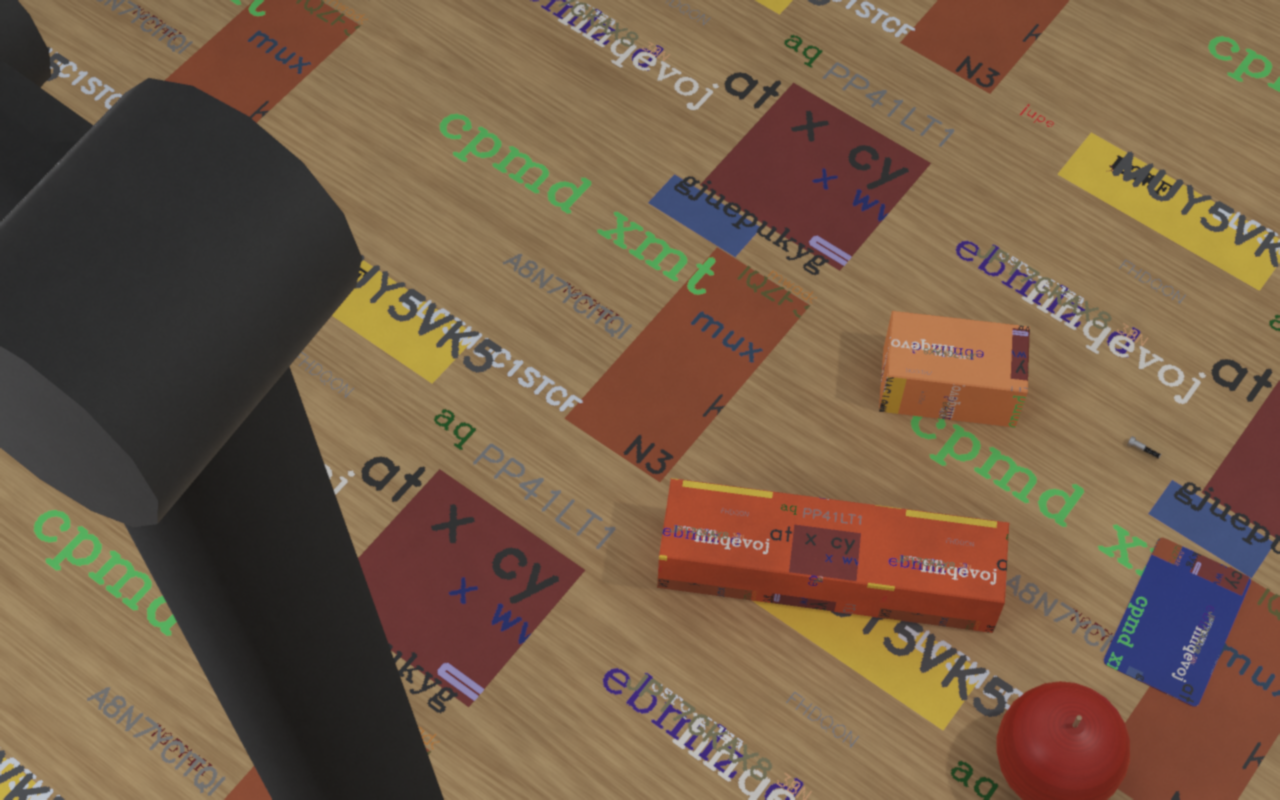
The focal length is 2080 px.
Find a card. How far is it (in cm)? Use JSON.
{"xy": [1177, 621], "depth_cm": 112.0}
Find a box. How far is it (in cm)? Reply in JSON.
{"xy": [955, 369], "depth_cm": 115.1}
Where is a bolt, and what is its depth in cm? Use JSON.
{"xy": [1142, 447], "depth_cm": 116.9}
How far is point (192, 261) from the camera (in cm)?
40.9
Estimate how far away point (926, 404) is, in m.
1.169
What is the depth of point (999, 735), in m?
1.049
